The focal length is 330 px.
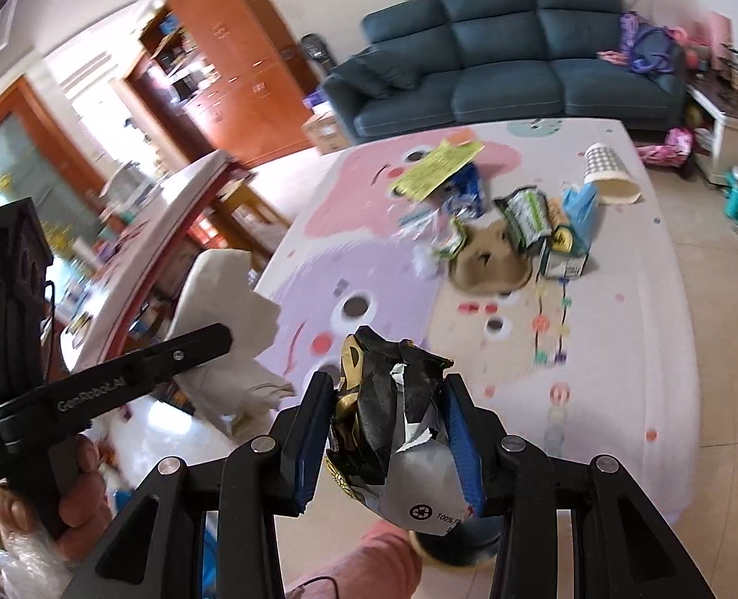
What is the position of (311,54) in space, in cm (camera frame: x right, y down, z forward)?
(-52.3, -208.8, 214.7)

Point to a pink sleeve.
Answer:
(367,570)

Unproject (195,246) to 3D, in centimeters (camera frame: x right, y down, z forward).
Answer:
(-114.4, -35.1, 189.6)

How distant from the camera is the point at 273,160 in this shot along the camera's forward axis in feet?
9.90

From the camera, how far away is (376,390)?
109mm

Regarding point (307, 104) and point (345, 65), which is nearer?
point (345, 65)

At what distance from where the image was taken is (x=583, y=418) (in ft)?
0.79

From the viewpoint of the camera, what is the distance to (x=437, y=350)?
0.35 metres

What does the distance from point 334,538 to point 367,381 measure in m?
0.29

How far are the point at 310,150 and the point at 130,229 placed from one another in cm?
180.8

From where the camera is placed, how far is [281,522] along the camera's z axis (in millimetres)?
312

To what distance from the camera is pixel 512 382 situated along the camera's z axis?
0.29 meters

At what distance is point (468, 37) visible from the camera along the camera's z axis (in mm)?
1543

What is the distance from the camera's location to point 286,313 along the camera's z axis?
500mm

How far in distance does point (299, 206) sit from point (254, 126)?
136.0 cm

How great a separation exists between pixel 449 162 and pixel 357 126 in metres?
1.57

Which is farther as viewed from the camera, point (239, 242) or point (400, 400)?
point (239, 242)

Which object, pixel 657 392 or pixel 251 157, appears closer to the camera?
pixel 657 392
